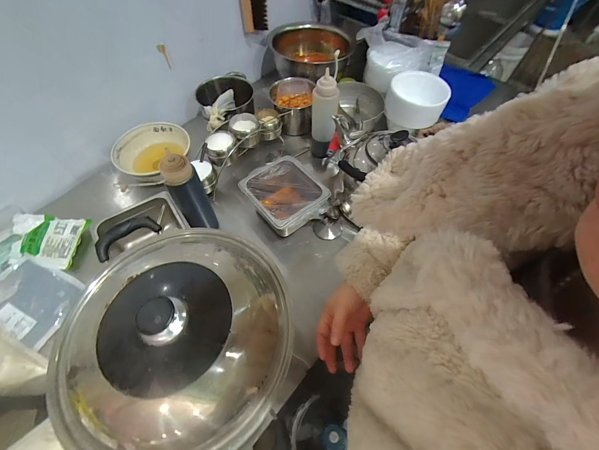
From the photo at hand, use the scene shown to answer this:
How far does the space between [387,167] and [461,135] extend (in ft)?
0.28

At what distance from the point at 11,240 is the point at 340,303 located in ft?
2.64

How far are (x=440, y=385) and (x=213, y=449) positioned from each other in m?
0.27

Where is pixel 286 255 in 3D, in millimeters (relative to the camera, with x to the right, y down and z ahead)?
(-32, 75, 666)

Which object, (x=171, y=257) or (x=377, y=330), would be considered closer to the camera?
(x=377, y=330)

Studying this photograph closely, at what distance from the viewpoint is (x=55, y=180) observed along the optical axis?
750mm

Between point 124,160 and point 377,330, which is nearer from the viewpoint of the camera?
point 377,330

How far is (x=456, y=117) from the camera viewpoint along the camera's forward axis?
0.91m

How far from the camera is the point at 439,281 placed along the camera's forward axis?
0.385 feet

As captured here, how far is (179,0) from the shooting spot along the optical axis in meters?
0.79

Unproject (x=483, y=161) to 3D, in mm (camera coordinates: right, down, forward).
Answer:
(119, -41, 175)

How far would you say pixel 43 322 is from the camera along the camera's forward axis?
0.57 m

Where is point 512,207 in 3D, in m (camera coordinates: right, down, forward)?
(0.131, -0.011, 0.165)

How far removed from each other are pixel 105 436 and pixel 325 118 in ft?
2.42

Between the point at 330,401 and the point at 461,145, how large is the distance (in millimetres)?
683

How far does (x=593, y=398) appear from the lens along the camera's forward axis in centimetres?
7.7

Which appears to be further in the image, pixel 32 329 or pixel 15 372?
pixel 32 329

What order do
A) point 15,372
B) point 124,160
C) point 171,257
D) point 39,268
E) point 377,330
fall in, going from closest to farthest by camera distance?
point 377,330 < point 171,257 < point 15,372 < point 39,268 < point 124,160

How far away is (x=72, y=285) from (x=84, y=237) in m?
0.13

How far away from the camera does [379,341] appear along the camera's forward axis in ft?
0.91

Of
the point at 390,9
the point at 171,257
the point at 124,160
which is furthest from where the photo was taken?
the point at 390,9

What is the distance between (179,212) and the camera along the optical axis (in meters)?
0.60

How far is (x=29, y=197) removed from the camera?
2.372 ft
